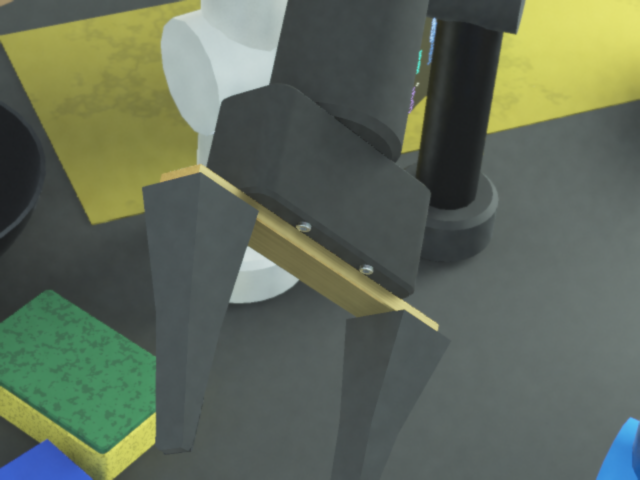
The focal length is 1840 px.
does pixel (289, 37) exceed 400 mm in distance from the camera
1. No
2. Yes
Answer:
2. Yes
Estimate the distance from the camera to pixel (47, 290).
1. 1079 mm
2. 749 mm
Answer:
1. 1079 mm
If I'm looking through this camera, how far away is pixel (591, 77)?
1. 2193 mm
2. 1321 mm
3. 3642 mm
4. 795 mm
Answer:
2. 1321 mm
What is the distance between pixel (48, 455) and pixel (210, 128), measured point to point?
1. 126 mm
2. 203 mm
Answer:
2. 203 mm
